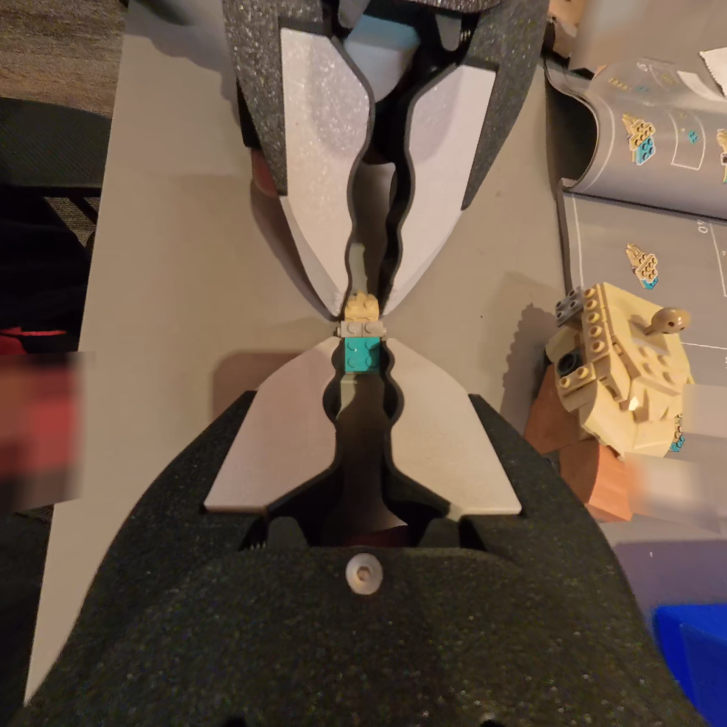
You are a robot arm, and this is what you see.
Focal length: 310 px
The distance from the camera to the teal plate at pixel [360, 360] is 139 millimeters.
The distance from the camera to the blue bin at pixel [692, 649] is 112 millimeters.
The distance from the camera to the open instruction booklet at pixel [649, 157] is 172 millimeters.
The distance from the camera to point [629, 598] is 51 millimeters.
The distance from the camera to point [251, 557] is 51 millimeters.
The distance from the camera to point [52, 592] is 116 millimeters.
